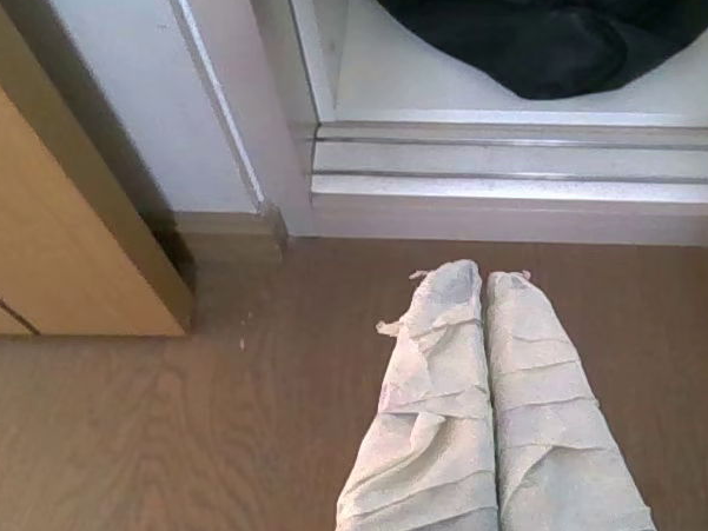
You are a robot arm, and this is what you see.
depth from camera for the spot at (284,78)
In m, please. Return JSON.
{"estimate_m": 0.675}
depth from camera for the spot at (584,198)
In m, please. Return JSON.
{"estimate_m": 0.752}
depth from camera for the spot at (623,21)
In m, please. Return JSON.
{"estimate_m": 0.765}
depth from camera for the spot at (92,314)
In m, please. Return JSON.
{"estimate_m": 0.744}
depth from camera for the spot at (199,380)
In m, please. Return JSON.
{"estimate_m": 0.781}
depth from camera for the spot at (338,370)
In m, please. Return JSON.
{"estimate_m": 0.769}
I'd like the distance from the camera to the spot at (60,437). In m, please. Return JSON.
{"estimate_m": 0.770}
